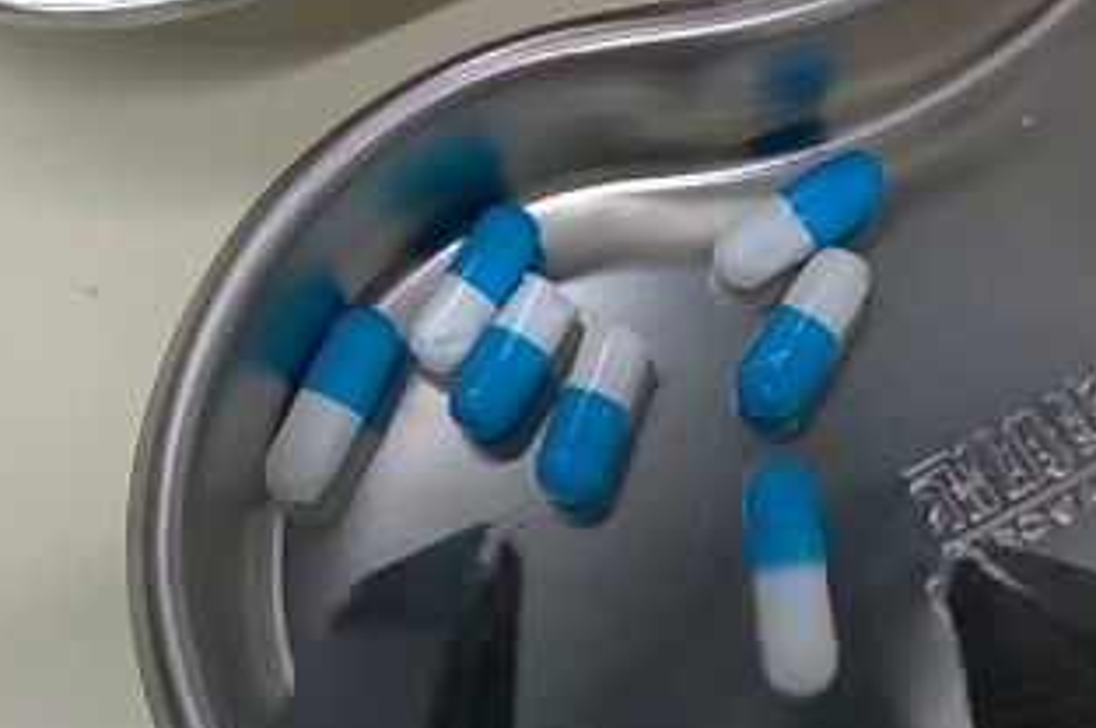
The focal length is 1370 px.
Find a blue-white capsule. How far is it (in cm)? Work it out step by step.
Pixel: (484, 271)
Edge pixels: (421, 360), (527, 212)
Span in the image = √((527 − 421)² + (360 − 212)²) = 182 px
Real span ≈ 1.9 cm
Depth = focal length × real span ÷ span in the image = 1370 × 1.9 ÷ 182 = 14.3 cm
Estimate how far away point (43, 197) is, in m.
0.161
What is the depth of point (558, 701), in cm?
14.1
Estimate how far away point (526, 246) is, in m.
0.145
